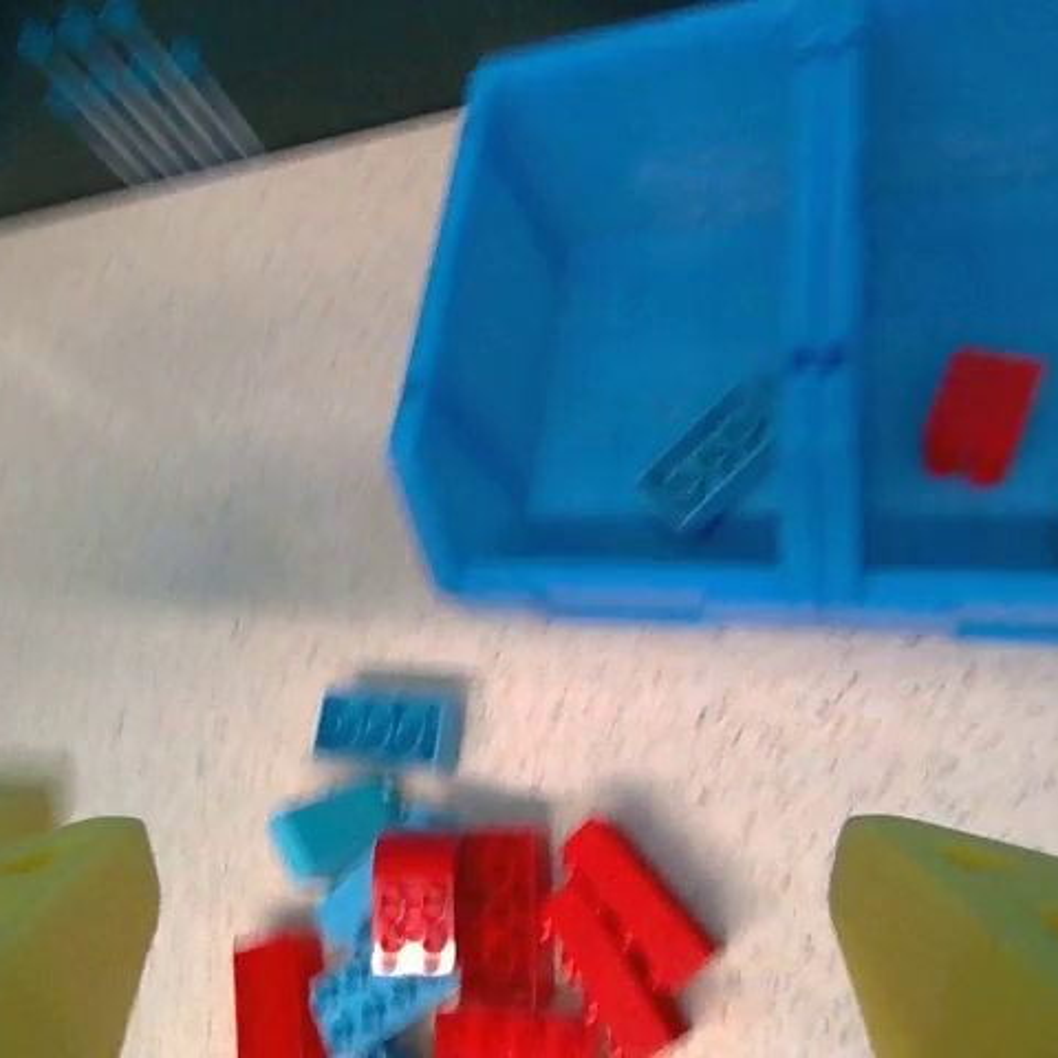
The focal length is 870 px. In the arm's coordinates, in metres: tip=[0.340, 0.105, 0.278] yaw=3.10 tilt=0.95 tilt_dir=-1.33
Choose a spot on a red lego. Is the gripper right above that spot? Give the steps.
Red lego: pixel (984, 406)
Where the gripper would land: (759, 916)
Gap right in the picture: about 0.111 m
Gap up in the picture: about 0.174 m
Picture right, in the arm's axes = (cos(yaw), sin(yaw)) = (cos(3.10), sin(3.10)) = (-0.999, 0.042)
Picture up, in the arm's axes = (-sin(yaw), cos(yaw)) = (-0.042, -0.999)
Move = gap right * picture right + gap up * picture up = 0.111 * (-0.999, 0.042) + 0.174 * (-0.042, -0.999) = (-0.118, -0.169) m
New position = tip + move = (0.340, 0.105) + (-0.118, -0.169) = (0.222, -0.064) m
Distance to move = sqrt((-0.118)^2 + (-0.169)^2) = 0.206 m
Lined up (within 0.02 m)? 0.206 >= 0.02, so no
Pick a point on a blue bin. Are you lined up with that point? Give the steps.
Blue bin: pixel (821, 197)
Where the gripper would land: (759, 916)
Gap right in the picture: about 0.065 m
Gap up in the picture: about 0.224 m
Picture right, in the arm's axes = (cos(yaw), sin(yaw)) = (cos(3.10), sin(3.10)) = (-0.999, 0.042)
Picture up, in the arm's axes = (-sin(yaw), cos(yaw)) = (-0.042, -0.999)
Move = gap right * picture right + gap up * picture up = 0.065 * (-0.999, 0.042) + 0.224 * (-0.042, -0.999) = (-0.074, -0.221) m
New position = tip + move = (0.340, 0.105) + (-0.074, -0.221) = (0.266, -0.116) m
Distance to move = sqrt((-0.074)^2 + (-0.221)^2) = 0.233 m
Lined up (within 0.02 m)? 0.233 >= 0.02, so no
